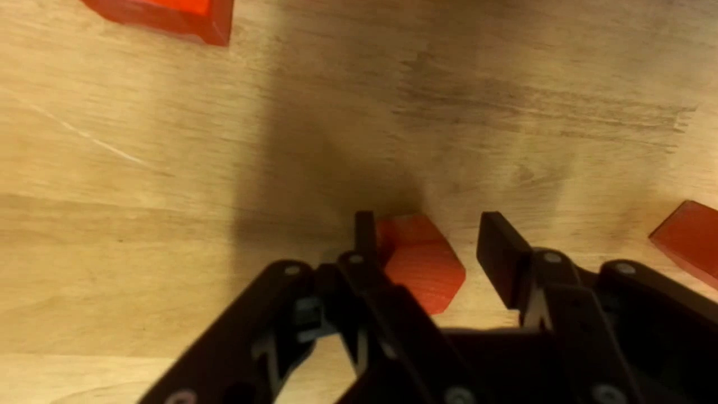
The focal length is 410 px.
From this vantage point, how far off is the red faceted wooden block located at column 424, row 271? ~15.5cm
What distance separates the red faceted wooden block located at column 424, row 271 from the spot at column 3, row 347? ~18.6cm
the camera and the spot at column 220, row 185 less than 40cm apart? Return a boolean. True
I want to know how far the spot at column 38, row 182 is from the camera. ~15.7cm
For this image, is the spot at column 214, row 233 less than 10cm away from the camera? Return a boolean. False
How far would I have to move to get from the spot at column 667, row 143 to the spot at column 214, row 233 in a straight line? ~20.6cm
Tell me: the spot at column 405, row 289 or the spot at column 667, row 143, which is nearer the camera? The spot at column 405, row 289
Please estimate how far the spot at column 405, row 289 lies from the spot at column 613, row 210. ~14.8cm
